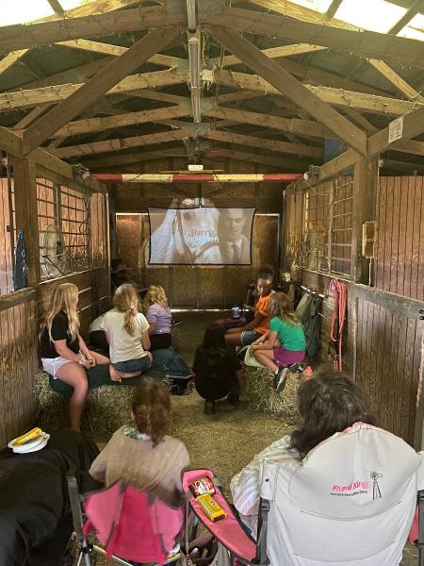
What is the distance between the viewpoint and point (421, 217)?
18.0 ft

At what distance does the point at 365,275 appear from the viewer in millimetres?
3729

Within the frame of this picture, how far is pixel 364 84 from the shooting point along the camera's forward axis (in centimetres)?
446

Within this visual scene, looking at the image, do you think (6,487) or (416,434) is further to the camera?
(416,434)

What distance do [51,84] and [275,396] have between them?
12.7 feet

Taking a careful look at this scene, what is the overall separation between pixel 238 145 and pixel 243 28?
5.23m

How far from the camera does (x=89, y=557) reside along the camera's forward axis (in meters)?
1.67

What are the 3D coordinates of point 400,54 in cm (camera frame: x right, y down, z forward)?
(114, -138, 263)

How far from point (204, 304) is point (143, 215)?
209 centimetres

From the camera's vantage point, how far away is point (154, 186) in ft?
27.3

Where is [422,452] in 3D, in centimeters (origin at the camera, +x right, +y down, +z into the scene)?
(67, 53, 138)

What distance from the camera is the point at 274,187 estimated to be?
828cm

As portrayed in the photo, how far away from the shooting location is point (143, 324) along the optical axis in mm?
3717

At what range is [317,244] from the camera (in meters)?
5.55

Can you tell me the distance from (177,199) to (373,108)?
15.9ft

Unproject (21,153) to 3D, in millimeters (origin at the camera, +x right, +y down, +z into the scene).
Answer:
(-1544, -1048, 3527)

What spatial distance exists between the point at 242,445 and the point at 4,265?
15.1 ft

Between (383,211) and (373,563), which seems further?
(383,211)

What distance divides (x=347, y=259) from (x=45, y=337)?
2949 mm

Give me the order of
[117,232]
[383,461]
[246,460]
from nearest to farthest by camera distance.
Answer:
[383,461] < [246,460] < [117,232]

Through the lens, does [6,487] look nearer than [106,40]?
Yes

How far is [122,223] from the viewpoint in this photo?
8.46m

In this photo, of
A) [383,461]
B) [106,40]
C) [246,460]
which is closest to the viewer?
[383,461]
